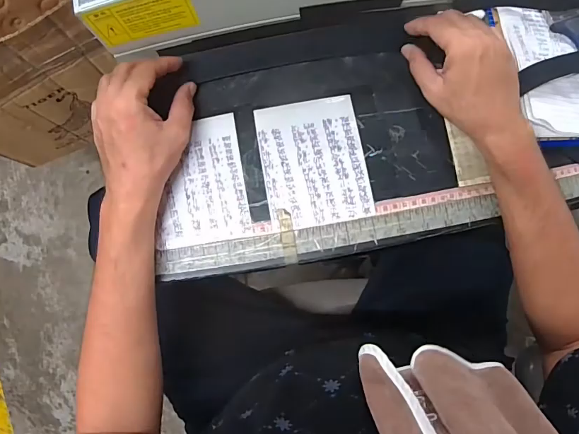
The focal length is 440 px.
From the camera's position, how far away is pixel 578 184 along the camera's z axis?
0.407m

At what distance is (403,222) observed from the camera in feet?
1.355

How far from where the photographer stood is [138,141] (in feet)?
1.212

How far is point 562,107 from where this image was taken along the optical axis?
401 mm

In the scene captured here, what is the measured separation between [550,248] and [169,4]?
418 mm

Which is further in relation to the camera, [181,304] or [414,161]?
[181,304]

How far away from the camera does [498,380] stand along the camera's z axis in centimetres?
30.0

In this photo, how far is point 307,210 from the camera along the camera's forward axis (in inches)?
16.48

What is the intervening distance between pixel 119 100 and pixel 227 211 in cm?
14.8

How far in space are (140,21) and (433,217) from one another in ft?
1.117

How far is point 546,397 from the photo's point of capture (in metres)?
0.341

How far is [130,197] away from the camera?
373mm

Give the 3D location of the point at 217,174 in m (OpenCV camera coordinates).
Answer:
(-0.071, -0.042, 0.426)

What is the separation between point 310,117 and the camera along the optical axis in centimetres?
43.0

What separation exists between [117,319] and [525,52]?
1.661ft

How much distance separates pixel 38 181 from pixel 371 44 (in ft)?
3.751

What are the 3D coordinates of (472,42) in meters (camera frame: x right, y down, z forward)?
(0.166, -0.156, 0.346)

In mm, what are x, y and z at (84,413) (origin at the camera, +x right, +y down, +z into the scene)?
(-202, 198, 364)

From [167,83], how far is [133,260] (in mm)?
178
